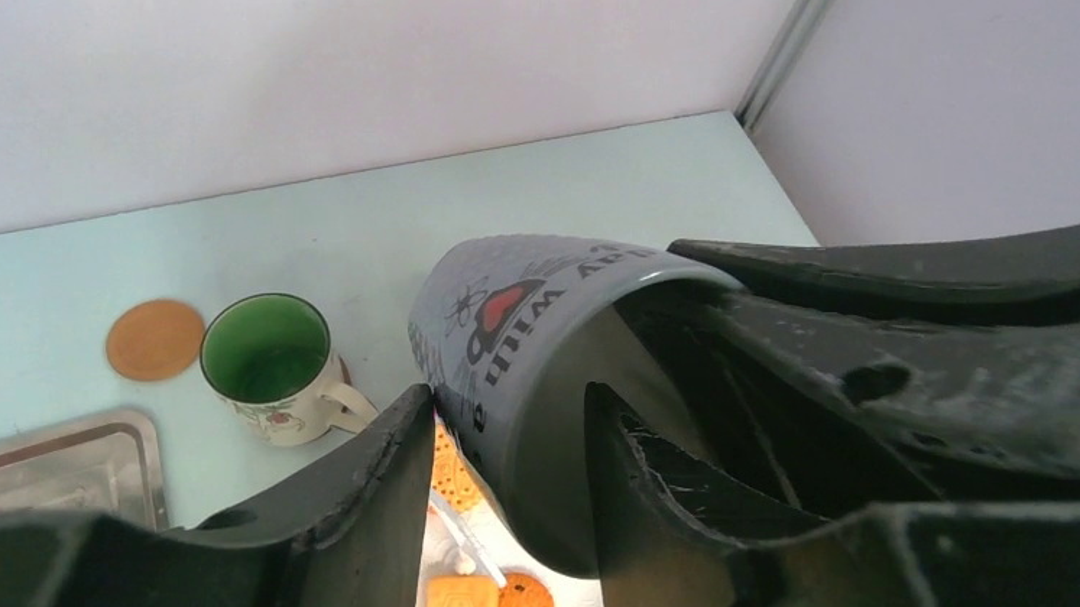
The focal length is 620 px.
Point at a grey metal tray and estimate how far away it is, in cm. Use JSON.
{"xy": [81, 464], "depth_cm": 55.8}
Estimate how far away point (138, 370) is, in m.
0.60
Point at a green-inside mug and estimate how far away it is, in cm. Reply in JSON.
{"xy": [268, 357], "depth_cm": 56.8}
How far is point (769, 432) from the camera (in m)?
0.12
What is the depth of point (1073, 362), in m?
0.07
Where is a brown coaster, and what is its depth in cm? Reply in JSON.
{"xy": [153, 341], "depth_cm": 61.9}
